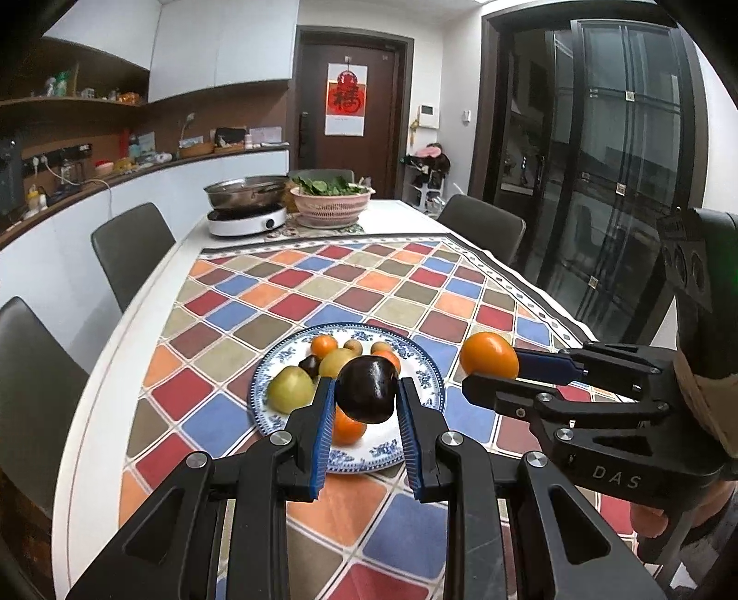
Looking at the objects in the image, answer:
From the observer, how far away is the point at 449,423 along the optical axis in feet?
0.920

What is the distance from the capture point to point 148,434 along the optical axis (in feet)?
0.744

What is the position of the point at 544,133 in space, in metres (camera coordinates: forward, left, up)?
(1.171, -1.053, 1.062)

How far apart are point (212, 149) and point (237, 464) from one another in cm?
213.9

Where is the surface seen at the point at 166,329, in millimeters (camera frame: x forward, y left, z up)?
(378, 323, -25)

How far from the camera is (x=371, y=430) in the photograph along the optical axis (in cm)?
26.9

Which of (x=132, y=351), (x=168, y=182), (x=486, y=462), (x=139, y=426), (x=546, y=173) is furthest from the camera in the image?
(x=168, y=182)

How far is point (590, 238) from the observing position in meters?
1.065

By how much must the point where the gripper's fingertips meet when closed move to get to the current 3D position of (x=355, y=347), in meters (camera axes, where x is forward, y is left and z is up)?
(0.214, 0.012, -0.006)

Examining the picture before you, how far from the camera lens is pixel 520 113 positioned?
1772 millimetres

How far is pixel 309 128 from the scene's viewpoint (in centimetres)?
192.3

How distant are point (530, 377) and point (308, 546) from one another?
0.683ft

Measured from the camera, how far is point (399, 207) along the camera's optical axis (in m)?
1.103

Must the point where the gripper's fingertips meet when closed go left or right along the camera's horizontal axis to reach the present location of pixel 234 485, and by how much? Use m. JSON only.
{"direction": "left", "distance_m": 0.036}

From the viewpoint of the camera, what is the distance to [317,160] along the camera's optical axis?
210.1cm

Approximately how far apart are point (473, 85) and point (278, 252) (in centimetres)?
195.2

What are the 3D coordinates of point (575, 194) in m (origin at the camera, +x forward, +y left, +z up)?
(1.085, -1.100, 0.627)

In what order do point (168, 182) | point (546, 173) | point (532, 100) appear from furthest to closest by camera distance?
point (532, 100), point (168, 182), point (546, 173)

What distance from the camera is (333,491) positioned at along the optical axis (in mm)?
214

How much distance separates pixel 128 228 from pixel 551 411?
99.6 cm

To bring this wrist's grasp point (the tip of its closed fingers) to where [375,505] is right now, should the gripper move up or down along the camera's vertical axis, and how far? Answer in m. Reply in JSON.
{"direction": "down", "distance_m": 0.131}

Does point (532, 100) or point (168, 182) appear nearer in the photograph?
point (168, 182)

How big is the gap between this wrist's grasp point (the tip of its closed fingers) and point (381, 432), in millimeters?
161

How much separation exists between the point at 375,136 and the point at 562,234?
1722mm

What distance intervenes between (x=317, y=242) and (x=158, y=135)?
196.7 cm

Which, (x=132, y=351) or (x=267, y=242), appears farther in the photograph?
(x=267, y=242)

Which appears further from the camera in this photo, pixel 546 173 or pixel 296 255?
pixel 546 173
